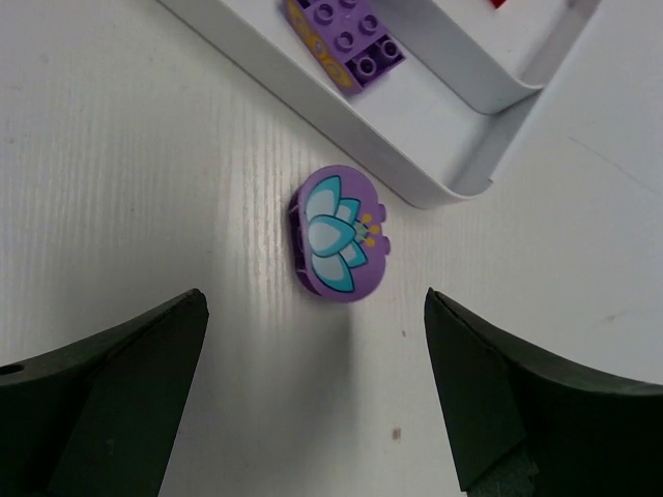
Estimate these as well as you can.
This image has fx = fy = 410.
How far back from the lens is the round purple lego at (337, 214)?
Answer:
18.5 centimeters
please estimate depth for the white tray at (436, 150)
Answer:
23.0 centimeters
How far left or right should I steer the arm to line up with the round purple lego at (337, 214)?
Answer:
right: 0.8 centimeters
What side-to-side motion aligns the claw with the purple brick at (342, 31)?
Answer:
right: 1.1 centimeters
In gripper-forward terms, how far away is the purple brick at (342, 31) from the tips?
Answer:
12.3 centimeters
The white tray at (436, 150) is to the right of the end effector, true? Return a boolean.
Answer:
true
